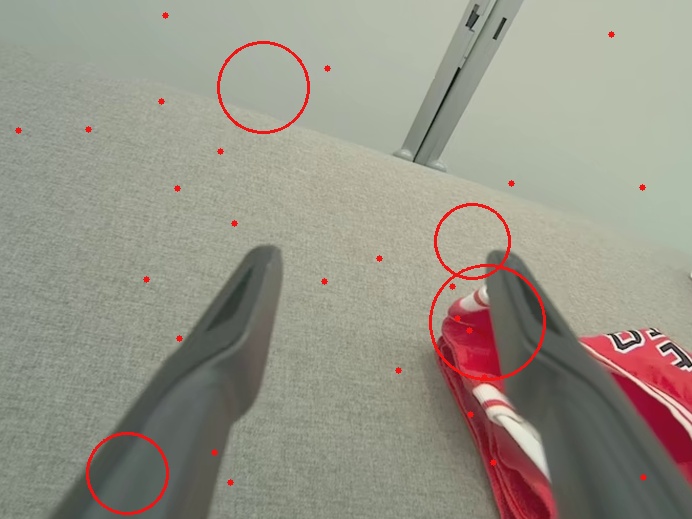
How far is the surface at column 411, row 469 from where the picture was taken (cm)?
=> 24.1
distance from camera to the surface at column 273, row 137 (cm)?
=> 45.2
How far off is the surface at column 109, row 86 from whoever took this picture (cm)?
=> 42.1
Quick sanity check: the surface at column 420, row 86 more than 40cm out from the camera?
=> Yes
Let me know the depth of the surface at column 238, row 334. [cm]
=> 8.2
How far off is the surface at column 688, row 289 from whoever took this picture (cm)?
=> 52.2
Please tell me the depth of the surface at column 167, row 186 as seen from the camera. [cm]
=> 33.1
